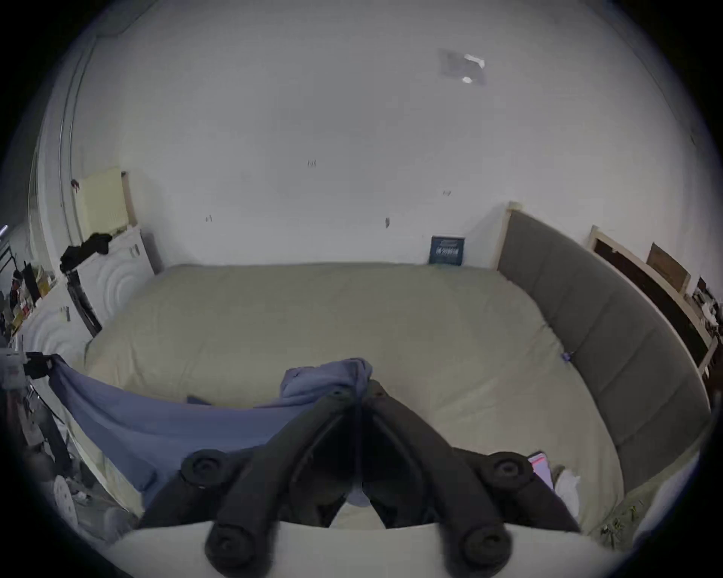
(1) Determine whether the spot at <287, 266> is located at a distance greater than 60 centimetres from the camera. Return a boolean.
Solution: true
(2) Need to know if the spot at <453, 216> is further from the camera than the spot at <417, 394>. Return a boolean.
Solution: true
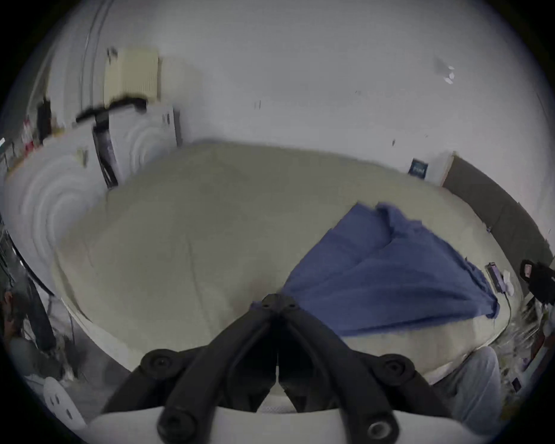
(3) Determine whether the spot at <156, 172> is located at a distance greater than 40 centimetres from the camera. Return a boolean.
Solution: true
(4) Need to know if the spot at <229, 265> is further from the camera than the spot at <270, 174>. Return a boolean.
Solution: false
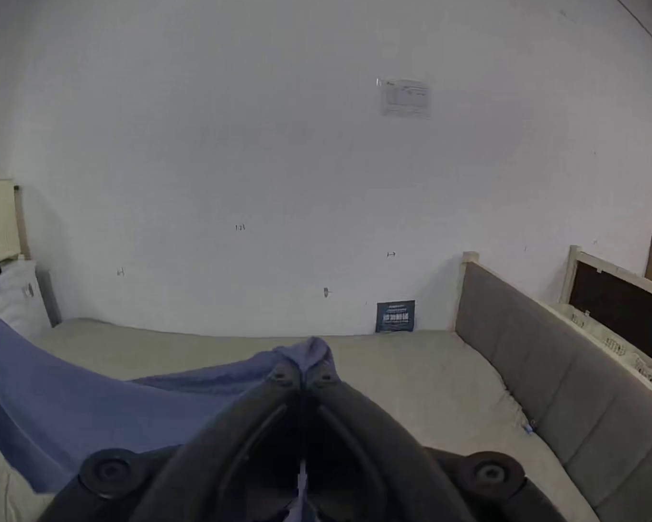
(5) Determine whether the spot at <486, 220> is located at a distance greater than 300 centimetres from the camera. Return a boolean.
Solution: false
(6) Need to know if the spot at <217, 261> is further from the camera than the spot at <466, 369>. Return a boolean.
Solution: true
